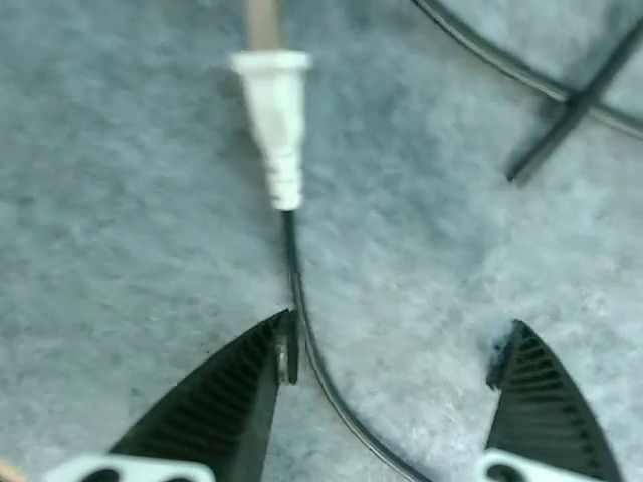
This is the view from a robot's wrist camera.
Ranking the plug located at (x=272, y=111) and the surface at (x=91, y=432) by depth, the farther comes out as the surface at (x=91, y=432).
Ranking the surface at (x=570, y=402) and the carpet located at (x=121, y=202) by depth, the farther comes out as the carpet located at (x=121, y=202).
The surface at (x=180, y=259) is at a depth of one hundred thirty-two millimetres.
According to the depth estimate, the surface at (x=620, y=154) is one hundred twenty-six millimetres from the camera.
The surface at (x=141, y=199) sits one hundred twenty-seven millimetres from the camera.
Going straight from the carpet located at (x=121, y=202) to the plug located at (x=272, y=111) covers fifty-two millimetres.
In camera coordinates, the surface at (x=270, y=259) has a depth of one hundred thirty-three millimetres.
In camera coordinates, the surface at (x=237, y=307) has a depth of one hundred thirty-seven millimetres.
